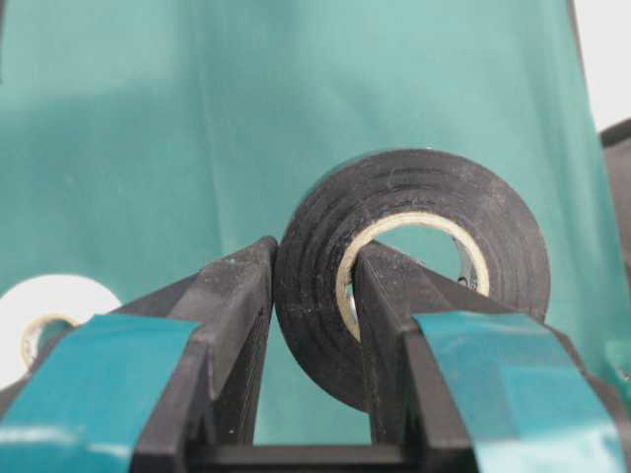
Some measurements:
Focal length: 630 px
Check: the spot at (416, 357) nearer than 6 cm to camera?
No.
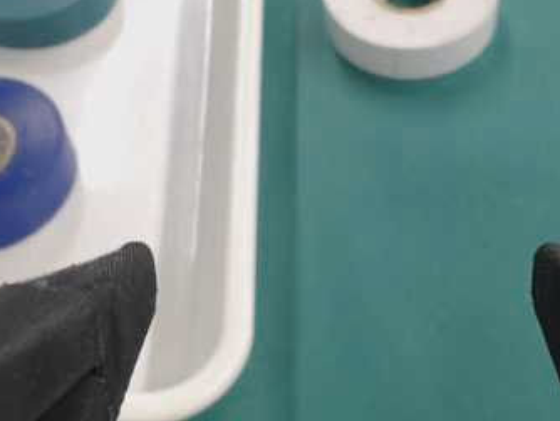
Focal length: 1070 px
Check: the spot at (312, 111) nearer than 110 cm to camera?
Yes.
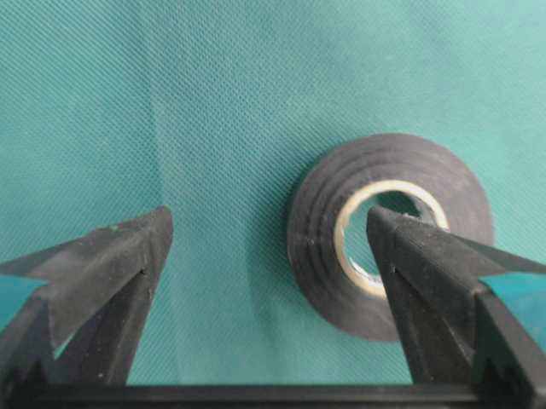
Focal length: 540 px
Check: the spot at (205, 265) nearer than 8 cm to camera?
No.
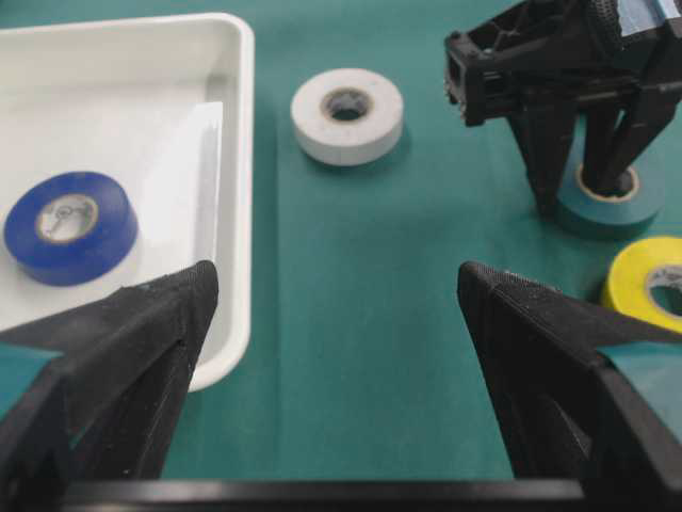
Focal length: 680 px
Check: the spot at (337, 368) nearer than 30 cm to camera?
No.
